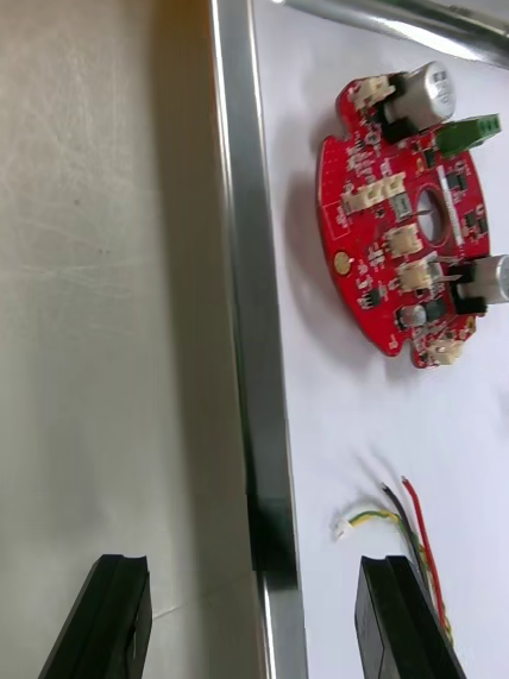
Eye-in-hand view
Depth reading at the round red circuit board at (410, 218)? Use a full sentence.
The depth at the round red circuit board at (410, 218) is 15.7 centimetres.
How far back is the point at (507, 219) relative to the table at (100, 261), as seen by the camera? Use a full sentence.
From the viewpoint, the point at (507, 219) is farther than the table at (100, 261) by approximately 7.5 centimetres.
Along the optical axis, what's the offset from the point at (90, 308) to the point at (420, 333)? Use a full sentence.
Relative to the camera, the point at (420, 333) is deeper than the point at (90, 308) by 4.7 centimetres.
